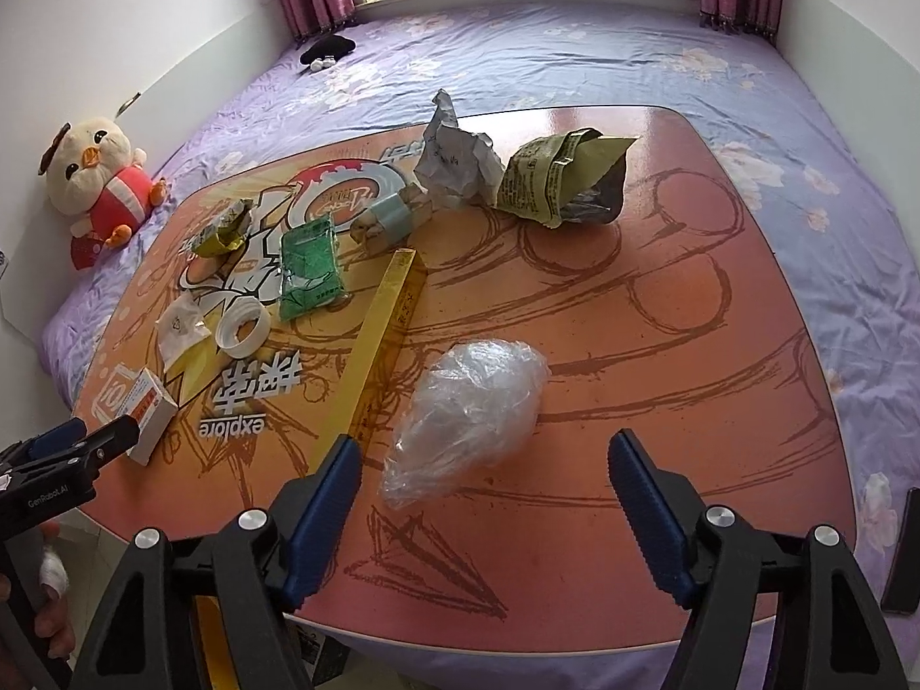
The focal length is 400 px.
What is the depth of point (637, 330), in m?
0.185
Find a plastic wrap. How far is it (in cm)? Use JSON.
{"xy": [476, 403], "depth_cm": 13.2}
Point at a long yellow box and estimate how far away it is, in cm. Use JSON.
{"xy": [356, 403], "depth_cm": 16.8}
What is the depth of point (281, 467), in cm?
17.3
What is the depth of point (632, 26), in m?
1.045
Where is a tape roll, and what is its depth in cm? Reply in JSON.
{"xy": [243, 311], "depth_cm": 23.1}
